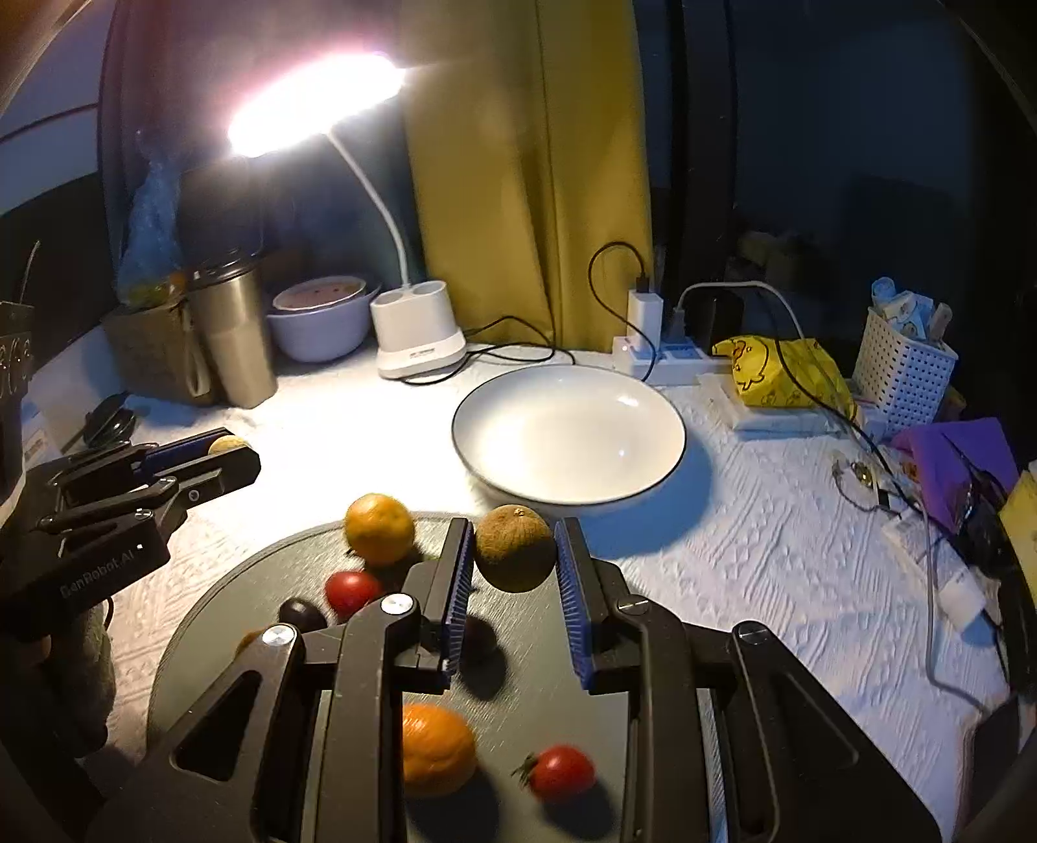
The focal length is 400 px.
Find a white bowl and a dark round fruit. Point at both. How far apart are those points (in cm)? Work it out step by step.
White bowl: pixel (569, 433), depth ≈ 32.8 cm
Dark round fruit: pixel (300, 613), depth ≈ 17.2 cm
Difference across the image ≈ 18.4 cm
Depth difference = 32.8 - 17.2 = 15.6 cm
Distance = sqrt(difference across the image^2 + depth difference^2) = sqrt(18.4^2 + 15.6^2) = 24.1 cm
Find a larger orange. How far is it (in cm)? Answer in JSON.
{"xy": [436, 749], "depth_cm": 10.9}
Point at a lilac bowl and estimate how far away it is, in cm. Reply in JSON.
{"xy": [321, 321], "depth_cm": 39.8}
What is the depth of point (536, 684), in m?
0.165
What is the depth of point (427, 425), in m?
0.354
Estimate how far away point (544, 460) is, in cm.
30.3
